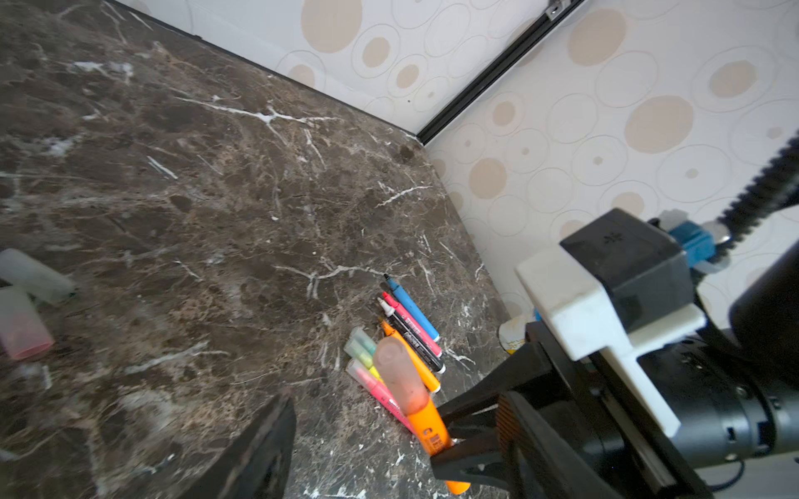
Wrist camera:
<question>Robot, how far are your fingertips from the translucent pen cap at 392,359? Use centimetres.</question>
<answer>2.9</answer>
